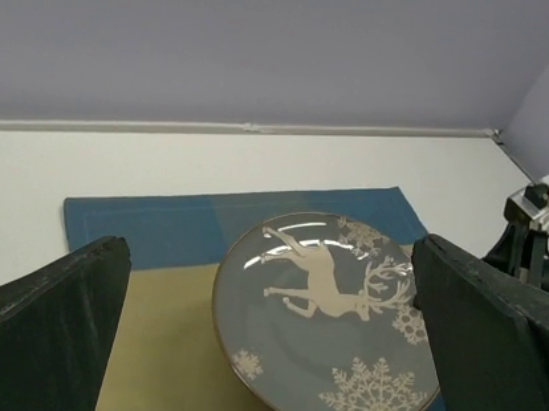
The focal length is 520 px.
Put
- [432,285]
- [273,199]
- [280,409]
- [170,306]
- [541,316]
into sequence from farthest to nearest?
[273,199], [170,306], [280,409], [432,285], [541,316]

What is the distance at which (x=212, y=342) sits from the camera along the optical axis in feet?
1.70

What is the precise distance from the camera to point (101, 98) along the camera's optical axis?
716 mm

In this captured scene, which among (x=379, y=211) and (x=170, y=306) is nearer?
(x=170, y=306)

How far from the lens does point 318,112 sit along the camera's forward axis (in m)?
0.85

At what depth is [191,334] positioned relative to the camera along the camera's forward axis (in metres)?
0.52

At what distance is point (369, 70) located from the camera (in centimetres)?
82.4

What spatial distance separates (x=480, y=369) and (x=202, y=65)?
68.2cm

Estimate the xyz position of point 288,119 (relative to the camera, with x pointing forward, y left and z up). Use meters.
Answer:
(0.847, -0.023, 0.141)

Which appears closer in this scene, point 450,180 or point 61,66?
point 61,66

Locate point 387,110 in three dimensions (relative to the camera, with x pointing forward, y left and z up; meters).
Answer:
(0.902, -0.200, 0.167)

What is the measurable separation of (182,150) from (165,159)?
34 mm

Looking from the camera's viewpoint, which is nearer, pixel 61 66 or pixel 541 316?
pixel 541 316

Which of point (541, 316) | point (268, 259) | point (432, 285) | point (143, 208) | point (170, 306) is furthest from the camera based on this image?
point (143, 208)

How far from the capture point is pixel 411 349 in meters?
0.46

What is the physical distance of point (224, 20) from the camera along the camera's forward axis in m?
0.69

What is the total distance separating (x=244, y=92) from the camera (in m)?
0.78

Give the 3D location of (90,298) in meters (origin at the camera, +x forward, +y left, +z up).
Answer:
(0.125, 0.043, -0.022)

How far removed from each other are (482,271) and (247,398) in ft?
1.36

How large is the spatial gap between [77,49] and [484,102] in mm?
721

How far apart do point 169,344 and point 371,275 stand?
0.20 meters

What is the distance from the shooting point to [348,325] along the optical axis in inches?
18.25

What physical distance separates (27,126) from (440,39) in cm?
63.3
